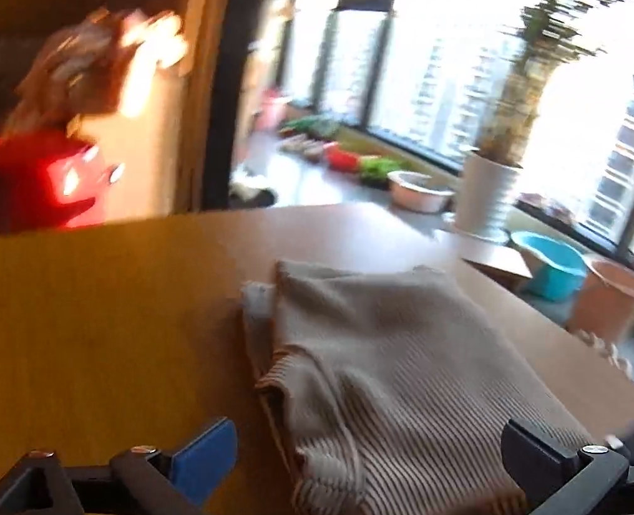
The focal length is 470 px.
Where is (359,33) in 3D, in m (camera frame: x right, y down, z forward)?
(0.275, -1.665, 3.174)

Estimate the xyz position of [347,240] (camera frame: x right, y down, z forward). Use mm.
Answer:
(36, -20, 549)

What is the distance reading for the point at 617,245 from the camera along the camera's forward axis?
1812 millimetres

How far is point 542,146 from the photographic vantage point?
2.099 meters

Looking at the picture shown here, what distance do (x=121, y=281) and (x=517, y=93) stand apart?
197.0 cm

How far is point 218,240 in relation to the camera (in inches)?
19.18

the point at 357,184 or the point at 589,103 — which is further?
the point at 357,184

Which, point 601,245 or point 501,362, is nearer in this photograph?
point 501,362

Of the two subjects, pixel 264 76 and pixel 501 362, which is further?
pixel 264 76

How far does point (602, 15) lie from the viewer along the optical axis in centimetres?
155.3

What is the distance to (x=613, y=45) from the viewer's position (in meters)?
1.602

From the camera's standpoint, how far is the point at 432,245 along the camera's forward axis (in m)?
0.593

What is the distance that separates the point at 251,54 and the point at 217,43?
391mm

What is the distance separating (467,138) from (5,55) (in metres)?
2.394

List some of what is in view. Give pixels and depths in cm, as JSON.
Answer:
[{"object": "blue bowl", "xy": [546, 269], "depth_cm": 166.8}, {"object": "wooden table", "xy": [103, 323], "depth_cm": 32.9}, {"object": "potted plant", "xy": [490, 191], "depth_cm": 192.8}, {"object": "pink pot", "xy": [608, 298], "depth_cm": 140.9}, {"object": "red pot", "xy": [34, 179], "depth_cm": 55.4}]

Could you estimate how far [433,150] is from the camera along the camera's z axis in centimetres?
282.9

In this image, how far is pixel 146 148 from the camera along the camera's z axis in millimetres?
913

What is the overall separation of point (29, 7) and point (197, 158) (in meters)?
0.865
